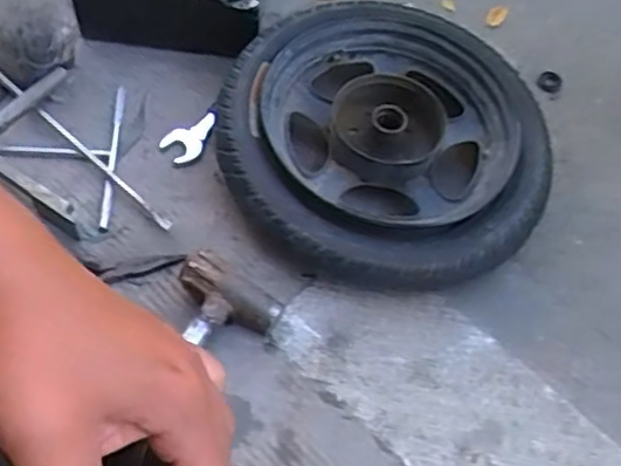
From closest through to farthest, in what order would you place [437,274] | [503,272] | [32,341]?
[32,341] < [437,274] < [503,272]

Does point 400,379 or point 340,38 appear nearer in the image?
point 400,379

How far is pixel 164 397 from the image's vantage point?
26.8 cm

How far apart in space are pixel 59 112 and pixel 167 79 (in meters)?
0.123

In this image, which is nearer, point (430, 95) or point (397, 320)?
point (397, 320)

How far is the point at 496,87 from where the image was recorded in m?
0.772

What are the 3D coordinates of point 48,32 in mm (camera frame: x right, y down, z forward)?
(-264, -202, 727)

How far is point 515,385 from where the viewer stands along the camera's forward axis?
0.672 meters

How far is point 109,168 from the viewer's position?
28.62 inches

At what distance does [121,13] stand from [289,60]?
0.199 meters

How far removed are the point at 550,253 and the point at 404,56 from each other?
0.263 metres

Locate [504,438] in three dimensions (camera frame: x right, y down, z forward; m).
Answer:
(0.172, 0.182, 0.644)

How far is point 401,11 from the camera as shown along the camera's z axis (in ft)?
2.581

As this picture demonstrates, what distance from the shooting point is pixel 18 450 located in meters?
0.243

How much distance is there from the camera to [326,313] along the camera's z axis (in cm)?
68.7

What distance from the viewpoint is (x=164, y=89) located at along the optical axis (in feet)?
2.591

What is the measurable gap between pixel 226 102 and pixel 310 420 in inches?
12.49

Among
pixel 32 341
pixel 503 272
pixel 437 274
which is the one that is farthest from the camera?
pixel 503 272

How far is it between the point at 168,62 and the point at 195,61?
0.103 feet

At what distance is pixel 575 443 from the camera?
0.650 m

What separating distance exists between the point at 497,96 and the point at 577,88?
0.519 ft

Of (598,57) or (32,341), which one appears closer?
(32,341)

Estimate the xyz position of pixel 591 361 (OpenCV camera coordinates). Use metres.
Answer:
(0.267, 0.122, 0.688)
